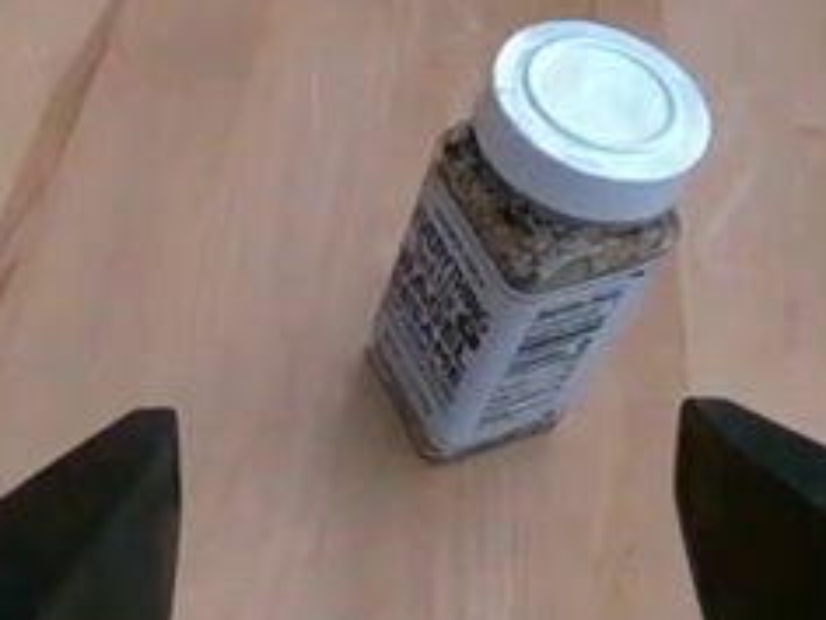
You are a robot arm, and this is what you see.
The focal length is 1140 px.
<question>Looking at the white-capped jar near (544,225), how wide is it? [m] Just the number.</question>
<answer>0.052</answer>
